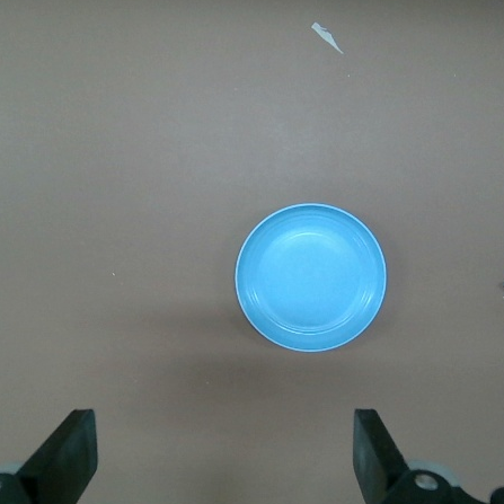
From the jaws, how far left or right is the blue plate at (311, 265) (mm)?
Right: 88mm
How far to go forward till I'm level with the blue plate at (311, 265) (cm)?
42.9cm
